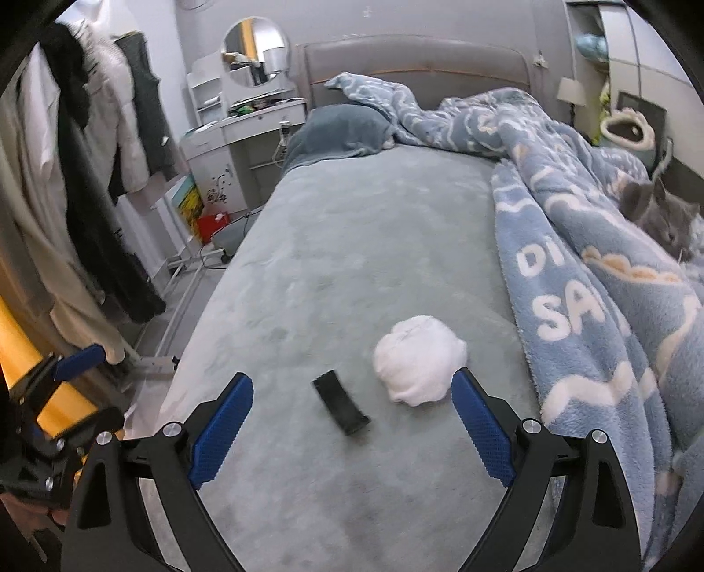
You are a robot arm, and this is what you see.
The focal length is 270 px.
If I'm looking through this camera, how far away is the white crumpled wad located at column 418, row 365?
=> 0.180 meters
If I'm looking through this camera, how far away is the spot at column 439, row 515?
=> 0.126 meters
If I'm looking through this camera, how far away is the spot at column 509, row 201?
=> 0.327 meters
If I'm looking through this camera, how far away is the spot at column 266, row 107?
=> 1.245 meters
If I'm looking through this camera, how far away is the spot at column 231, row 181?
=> 1.428 meters
